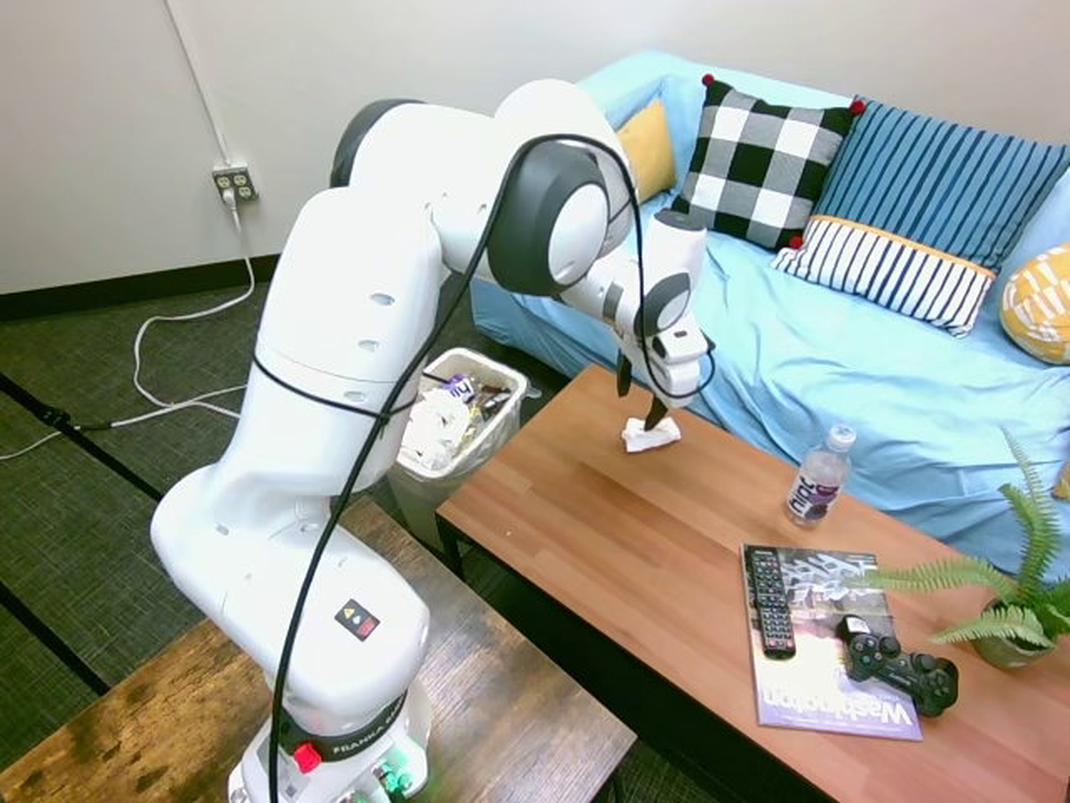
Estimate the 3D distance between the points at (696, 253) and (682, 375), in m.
0.17
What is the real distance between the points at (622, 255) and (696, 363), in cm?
19.6
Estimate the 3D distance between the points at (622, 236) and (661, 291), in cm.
19.2
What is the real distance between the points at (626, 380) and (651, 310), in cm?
29.3
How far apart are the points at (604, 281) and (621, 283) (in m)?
0.02
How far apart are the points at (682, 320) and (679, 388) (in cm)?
9.7
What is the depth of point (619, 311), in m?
0.81
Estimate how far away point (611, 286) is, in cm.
81.4
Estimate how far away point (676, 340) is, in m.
0.90
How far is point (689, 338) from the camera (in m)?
0.91
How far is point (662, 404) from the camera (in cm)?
99.4
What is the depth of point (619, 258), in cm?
82.6
